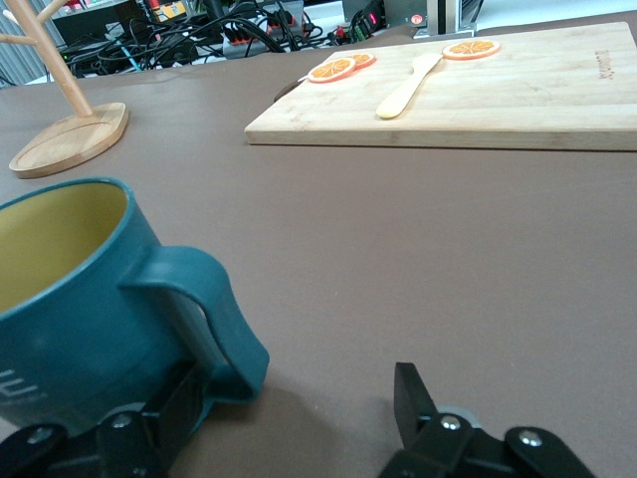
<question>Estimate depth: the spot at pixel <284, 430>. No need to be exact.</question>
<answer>About 16 centimetres.</answer>
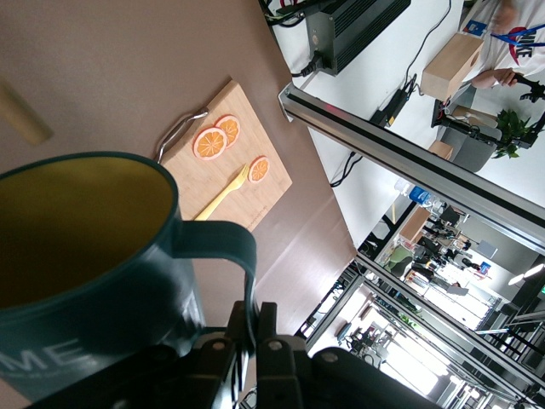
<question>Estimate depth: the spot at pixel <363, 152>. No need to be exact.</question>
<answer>About 53 centimetres.</answer>
